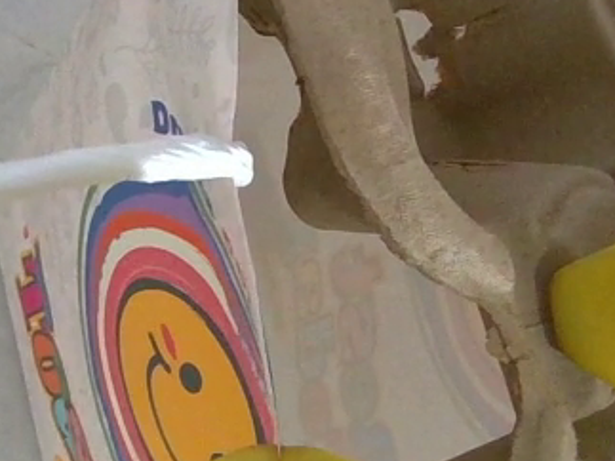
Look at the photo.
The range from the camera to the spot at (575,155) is 16.8 centimeters.
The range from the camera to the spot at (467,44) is 17.7 centimeters.
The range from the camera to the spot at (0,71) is 35.7 centimeters.
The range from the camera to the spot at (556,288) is 12.3 centimeters.
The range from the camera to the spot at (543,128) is 17.3 centimeters.
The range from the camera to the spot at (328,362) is 37.1 centimeters.
